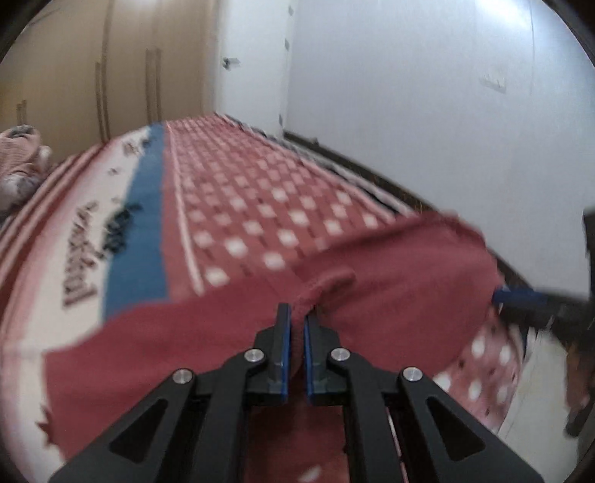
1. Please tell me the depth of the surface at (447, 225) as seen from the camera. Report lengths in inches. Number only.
11.9
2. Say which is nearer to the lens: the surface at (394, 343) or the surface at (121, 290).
surface at (394, 343)
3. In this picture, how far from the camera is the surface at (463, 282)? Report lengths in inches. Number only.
7.5
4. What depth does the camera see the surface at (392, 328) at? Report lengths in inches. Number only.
6.2
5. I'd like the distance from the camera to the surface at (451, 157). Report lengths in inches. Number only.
45.9
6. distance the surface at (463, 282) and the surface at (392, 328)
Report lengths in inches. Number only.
4.1
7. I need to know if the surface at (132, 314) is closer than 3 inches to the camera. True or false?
false
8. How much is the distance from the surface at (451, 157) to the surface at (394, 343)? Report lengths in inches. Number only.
58.3
